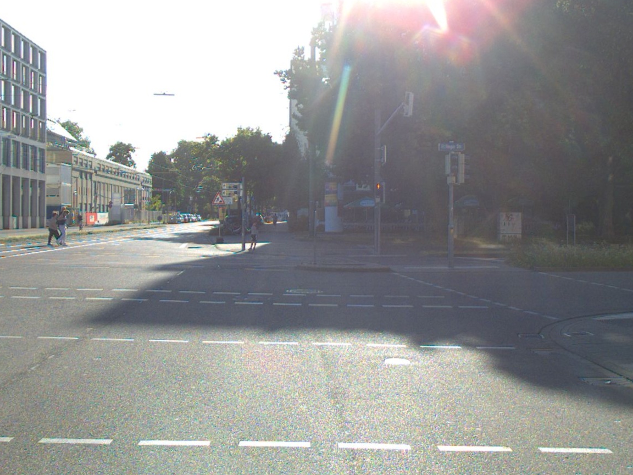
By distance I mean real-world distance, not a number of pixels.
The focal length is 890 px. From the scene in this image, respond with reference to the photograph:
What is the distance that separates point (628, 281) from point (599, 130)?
3032cm

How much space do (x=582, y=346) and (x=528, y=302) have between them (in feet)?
18.8

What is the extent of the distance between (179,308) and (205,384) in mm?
6848

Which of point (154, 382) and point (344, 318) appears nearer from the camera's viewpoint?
point (154, 382)

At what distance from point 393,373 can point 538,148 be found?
36.1 meters

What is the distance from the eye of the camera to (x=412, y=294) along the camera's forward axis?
18434 mm

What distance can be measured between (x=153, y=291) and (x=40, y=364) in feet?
28.8

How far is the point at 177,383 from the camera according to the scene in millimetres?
8484

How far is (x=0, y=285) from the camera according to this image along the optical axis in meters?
18.6

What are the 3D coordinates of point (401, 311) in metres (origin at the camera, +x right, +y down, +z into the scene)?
(1.49, 1.22, 15.53)

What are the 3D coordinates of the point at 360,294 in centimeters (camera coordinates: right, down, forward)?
(91, 111, 1836)

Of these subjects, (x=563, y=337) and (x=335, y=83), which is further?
(x=335, y=83)

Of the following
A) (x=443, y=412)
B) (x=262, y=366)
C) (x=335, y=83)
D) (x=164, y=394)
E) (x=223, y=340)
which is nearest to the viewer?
(x=443, y=412)

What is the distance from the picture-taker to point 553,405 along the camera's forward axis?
7813 mm

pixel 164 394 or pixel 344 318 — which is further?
pixel 344 318

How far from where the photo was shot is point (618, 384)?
890 centimetres

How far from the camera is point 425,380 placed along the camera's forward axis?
895 cm

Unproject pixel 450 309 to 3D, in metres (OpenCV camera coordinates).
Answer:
(2.40, 1.22, 15.91)

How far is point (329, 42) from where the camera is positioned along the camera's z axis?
5140 cm

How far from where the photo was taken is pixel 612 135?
159 feet

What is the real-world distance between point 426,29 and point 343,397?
37929mm

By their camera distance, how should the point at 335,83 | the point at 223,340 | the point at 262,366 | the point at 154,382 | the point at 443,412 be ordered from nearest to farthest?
1. the point at 443,412
2. the point at 154,382
3. the point at 262,366
4. the point at 223,340
5. the point at 335,83

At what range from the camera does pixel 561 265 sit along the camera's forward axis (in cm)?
2448
